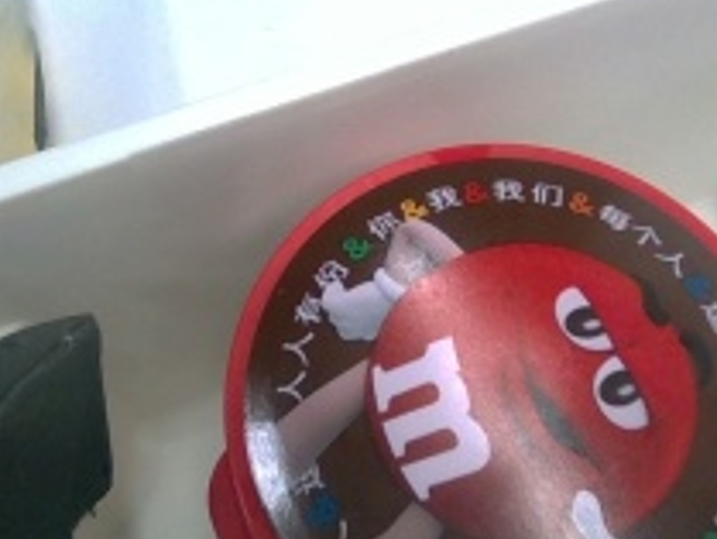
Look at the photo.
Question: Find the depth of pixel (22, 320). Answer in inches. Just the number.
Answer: 4.0

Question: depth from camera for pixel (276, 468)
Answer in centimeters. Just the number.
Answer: 7.7

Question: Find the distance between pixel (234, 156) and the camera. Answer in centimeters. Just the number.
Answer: 9.4

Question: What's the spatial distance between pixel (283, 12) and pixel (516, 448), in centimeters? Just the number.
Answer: 15.8

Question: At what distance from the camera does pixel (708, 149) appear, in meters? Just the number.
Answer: 0.149

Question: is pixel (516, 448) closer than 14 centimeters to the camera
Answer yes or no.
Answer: yes

